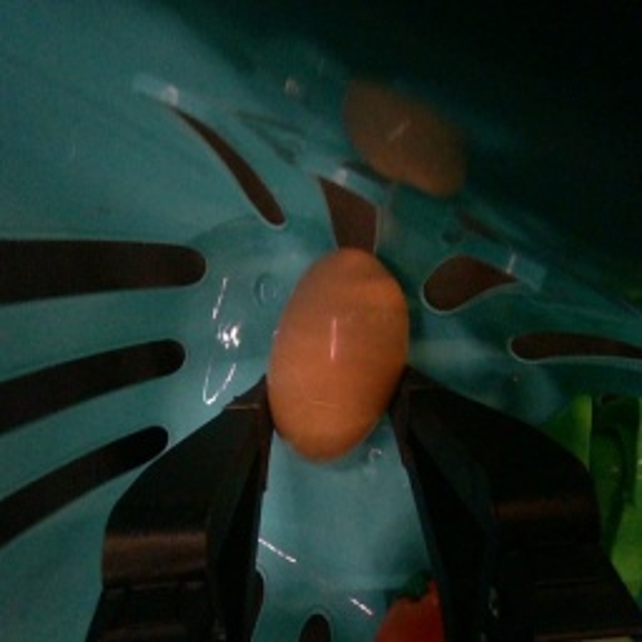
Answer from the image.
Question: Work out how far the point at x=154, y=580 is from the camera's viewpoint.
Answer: About 2.7 inches

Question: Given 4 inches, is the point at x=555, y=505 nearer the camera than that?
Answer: Yes

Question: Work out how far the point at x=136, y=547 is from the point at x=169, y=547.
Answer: About 0.2 inches

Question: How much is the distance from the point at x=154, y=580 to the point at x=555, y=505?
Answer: About 2.9 inches

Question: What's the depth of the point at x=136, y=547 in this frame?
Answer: About 2.7 inches

